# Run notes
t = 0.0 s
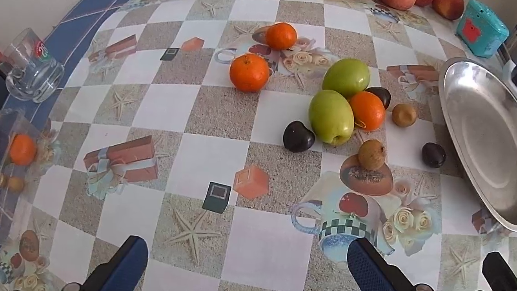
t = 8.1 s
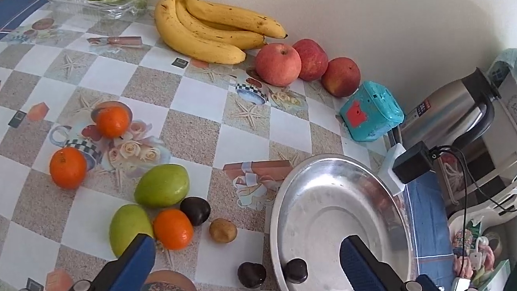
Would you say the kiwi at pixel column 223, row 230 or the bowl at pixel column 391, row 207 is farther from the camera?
the bowl
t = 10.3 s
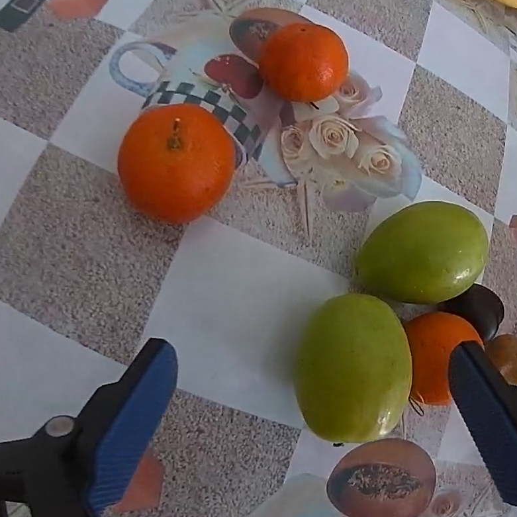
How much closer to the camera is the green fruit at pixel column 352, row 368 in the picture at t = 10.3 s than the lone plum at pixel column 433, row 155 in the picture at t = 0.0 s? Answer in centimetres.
6.2 centimetres
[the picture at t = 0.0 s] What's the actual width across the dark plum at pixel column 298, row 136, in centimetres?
~2.7 centimetres
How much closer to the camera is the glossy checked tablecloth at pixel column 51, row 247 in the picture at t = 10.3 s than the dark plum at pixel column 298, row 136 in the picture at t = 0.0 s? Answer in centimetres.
7.3 centimetres
